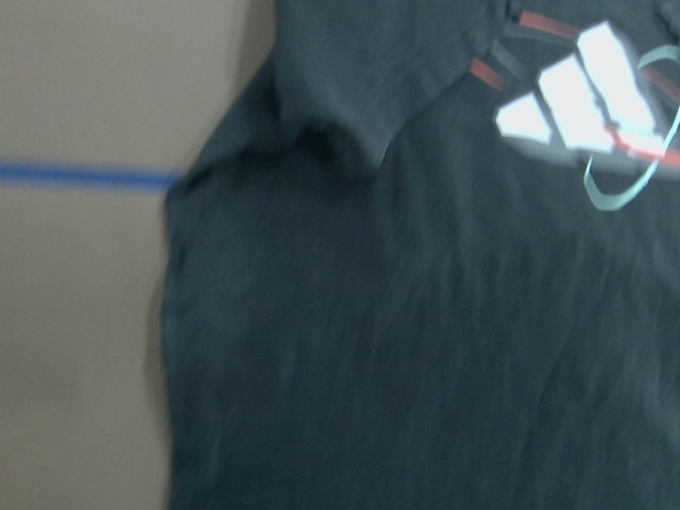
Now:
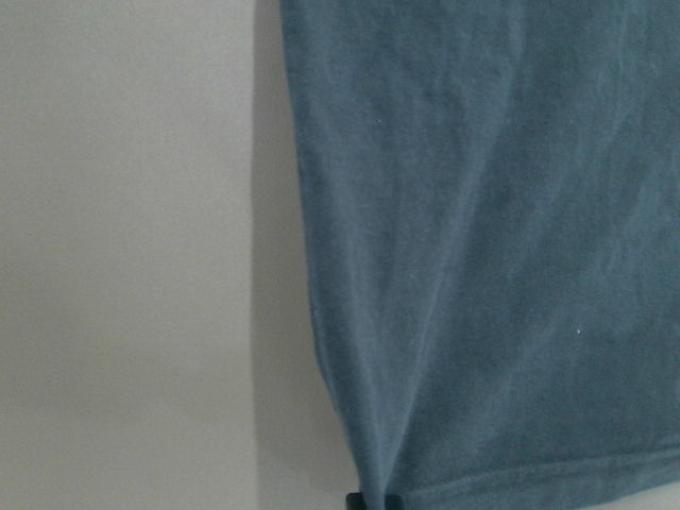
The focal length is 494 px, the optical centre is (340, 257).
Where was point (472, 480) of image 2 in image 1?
out of view
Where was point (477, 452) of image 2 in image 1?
out of view
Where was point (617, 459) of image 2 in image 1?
out of view
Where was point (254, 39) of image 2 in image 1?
out of view
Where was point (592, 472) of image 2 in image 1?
out of view
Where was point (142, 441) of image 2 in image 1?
out of view
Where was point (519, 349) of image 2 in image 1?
out of view
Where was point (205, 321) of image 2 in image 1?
out of view
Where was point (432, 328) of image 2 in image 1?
out of view
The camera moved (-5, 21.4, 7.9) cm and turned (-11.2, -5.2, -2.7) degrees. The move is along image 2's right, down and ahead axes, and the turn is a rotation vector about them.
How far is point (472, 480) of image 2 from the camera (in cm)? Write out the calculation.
In image 1: out of view, so can't triangulate
Depth by eye ≈ 18.3 cm
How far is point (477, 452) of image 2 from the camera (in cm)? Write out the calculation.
In image 1: out of view, so can't triangulate
Depth by eye ≈ 18.4 cm
